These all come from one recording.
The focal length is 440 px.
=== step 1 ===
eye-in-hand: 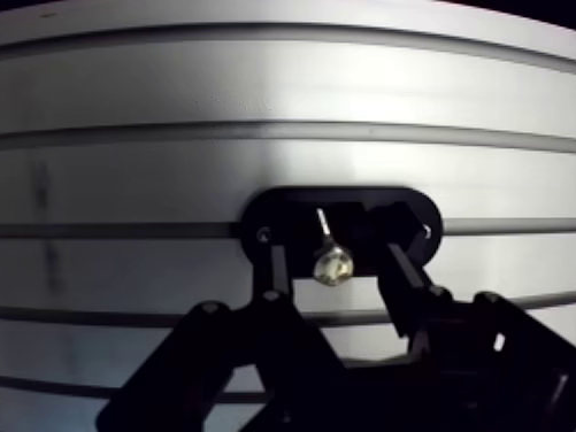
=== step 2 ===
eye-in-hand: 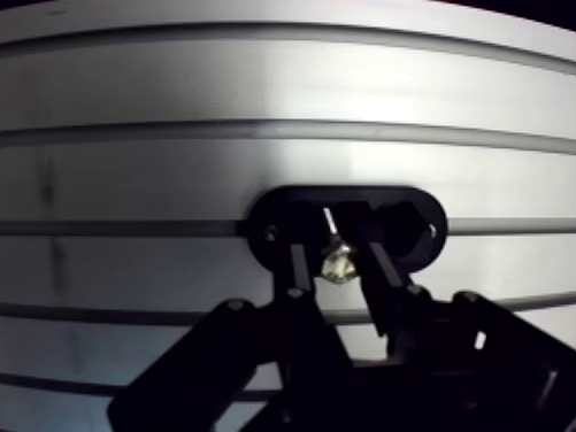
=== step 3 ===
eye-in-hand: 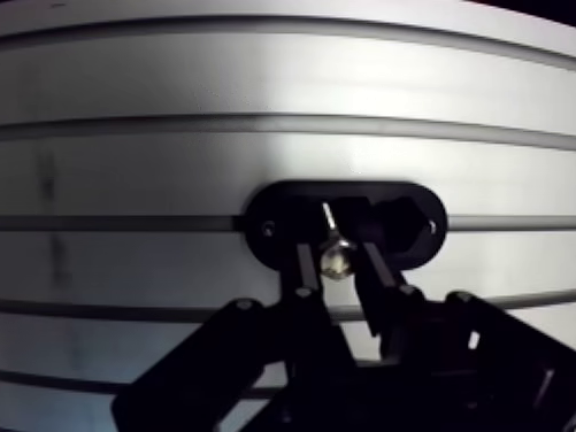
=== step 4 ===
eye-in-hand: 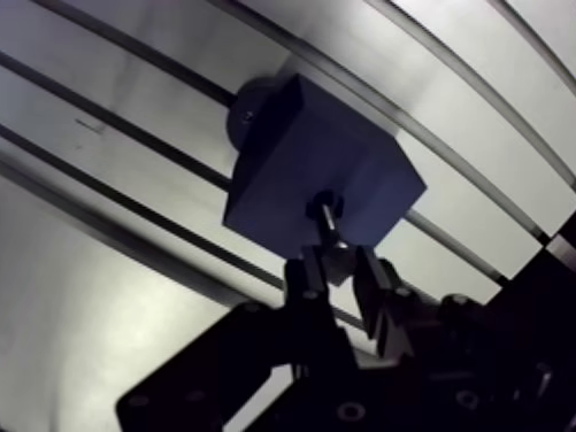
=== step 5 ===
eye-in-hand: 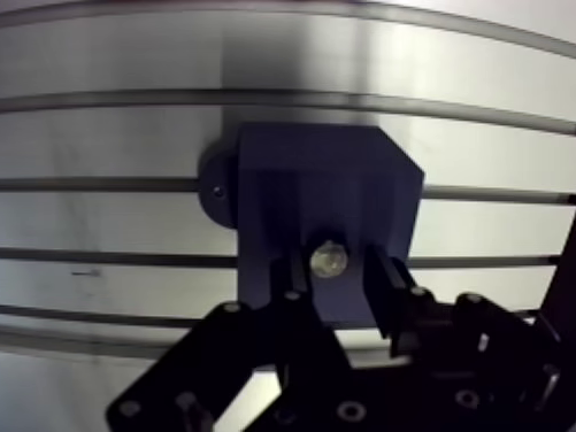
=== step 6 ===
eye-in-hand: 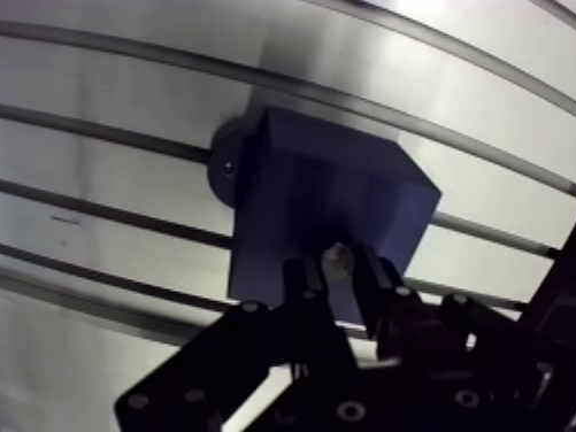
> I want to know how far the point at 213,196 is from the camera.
24.9 centimetres
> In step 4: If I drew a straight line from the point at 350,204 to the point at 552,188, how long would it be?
18.8 centimetres
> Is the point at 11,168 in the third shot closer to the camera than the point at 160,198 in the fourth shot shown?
yes
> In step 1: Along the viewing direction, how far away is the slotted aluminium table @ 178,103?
20.6 centimetres
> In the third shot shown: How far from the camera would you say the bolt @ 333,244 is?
18.1 centimetres
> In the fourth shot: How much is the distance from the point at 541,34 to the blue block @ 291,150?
19.0 centimetres
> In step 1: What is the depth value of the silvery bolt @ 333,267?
17.6 centimetres
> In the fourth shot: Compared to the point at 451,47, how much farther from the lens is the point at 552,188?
5.0 centimetres
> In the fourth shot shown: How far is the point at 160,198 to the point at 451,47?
21.3 centimetres
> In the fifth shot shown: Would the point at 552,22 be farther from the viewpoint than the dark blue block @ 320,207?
yes
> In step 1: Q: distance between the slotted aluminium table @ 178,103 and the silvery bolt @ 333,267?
10.9 centimetres
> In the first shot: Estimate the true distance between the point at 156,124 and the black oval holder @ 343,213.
10.2 centimetres
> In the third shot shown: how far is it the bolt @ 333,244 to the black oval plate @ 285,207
3.9 centimetres
